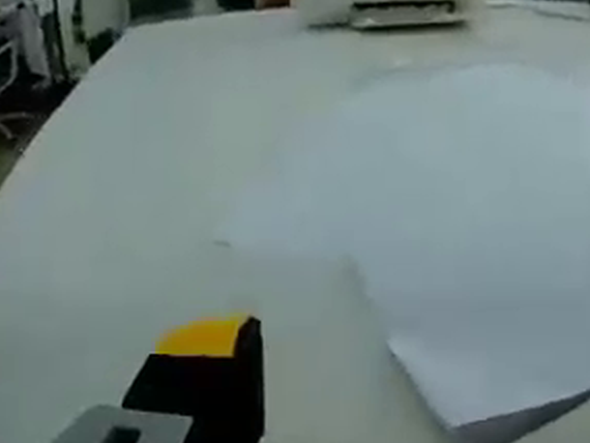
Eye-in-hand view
> What's the distance to the point at (x=145, y=71) from the camera position? Roughly is fine.
The camera is 46 centimeters from the point at (x=145, y=71).
> Now find how far the point at (x=145, y=71) is from the point at (x=119, y=319). Roughly is fine.
My estimate is 34 centimeters.
> the depth at the point at (x=437, y=284)? Roughly is fine.
Estimated at 20 centimeters.
> Distance of the point at (x=119, y=319) from the lens? Roughly is fine.
20 centimeters, roughly.
> How far into the scene is the point at (x=98, y=119), counting from the camera? Roughly is fine.
The point at (x=98, y=119) sits about 37 centimeters away.
